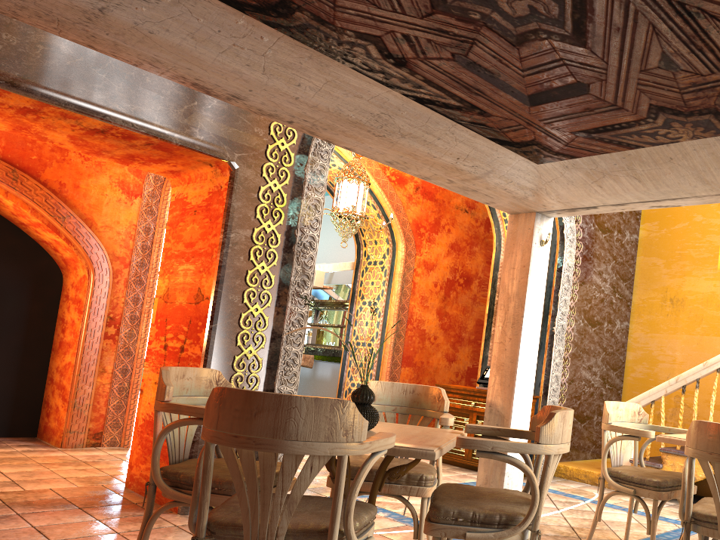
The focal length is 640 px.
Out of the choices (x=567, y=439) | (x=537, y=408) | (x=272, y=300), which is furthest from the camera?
(x=537, y=408)

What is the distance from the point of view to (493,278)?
29.1 ft

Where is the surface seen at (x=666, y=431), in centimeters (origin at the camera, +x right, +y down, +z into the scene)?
(247, 130, 474)

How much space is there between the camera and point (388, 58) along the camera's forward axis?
2.77 metres

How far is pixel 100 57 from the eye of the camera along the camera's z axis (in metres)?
4.94

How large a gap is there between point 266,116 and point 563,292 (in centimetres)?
551

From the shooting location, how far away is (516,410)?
14.0 feet

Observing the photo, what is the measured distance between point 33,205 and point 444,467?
17.8 ft

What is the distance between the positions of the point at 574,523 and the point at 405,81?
438cm

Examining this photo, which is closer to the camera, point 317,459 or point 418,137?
point 317,459

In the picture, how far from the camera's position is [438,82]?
114 inches

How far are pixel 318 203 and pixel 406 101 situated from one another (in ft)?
8.80

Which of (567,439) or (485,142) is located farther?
(485,142)

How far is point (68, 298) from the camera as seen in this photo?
838 centimetres

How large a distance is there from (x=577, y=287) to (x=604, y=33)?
6.54m

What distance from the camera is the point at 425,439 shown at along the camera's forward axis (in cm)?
324

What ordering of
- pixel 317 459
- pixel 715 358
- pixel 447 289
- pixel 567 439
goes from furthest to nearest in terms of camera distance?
pixel 447 289 → pixel 715 358 → pixel 567 439 → pixel 317 459

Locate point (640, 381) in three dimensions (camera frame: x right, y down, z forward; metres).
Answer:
(4.13, 1.64, 8.84)

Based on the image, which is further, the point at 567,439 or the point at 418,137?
the point at 418,137

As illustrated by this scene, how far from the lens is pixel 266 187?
18.4 feet

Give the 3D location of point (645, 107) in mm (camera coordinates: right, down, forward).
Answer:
(1238, -730, 2715)

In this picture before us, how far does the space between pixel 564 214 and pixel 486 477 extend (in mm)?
1920

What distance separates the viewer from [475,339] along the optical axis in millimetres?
11701
